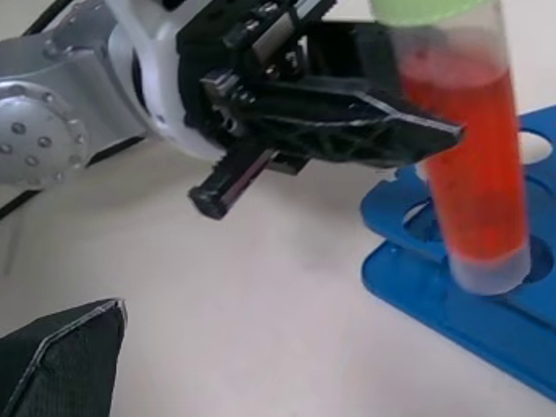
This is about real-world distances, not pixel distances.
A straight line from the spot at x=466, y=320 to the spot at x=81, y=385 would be 19.8 cm long.
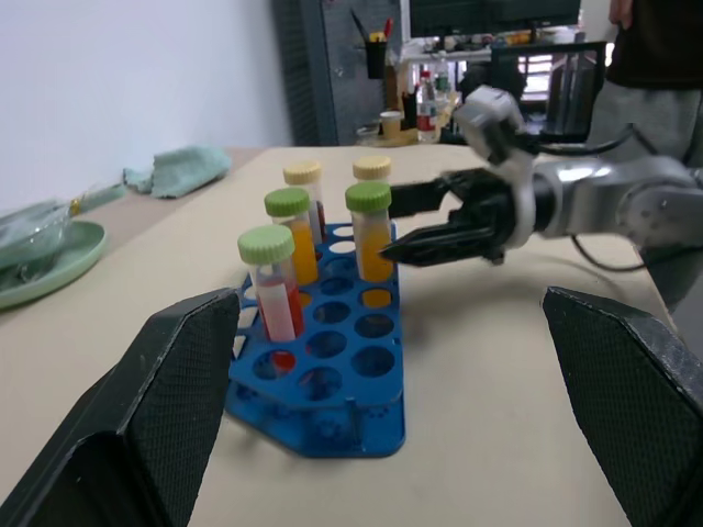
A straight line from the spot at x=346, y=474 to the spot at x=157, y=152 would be 80.1 cm long.
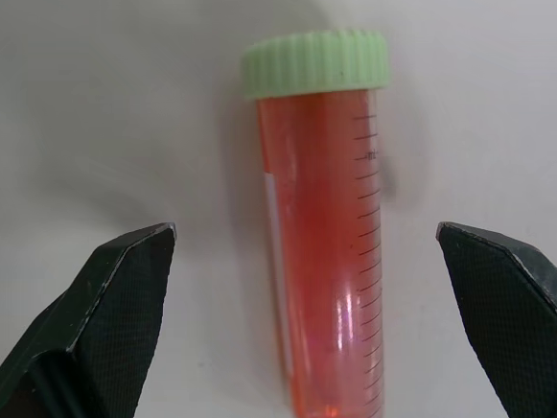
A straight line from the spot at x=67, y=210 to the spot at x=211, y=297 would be 4.9 cm long.
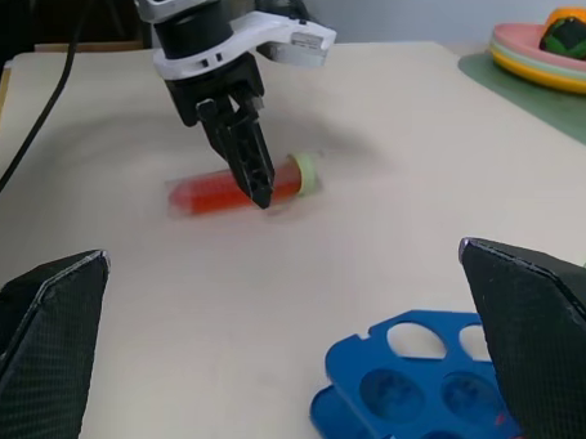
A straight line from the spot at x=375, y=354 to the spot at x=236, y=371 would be 7.8 cm long.
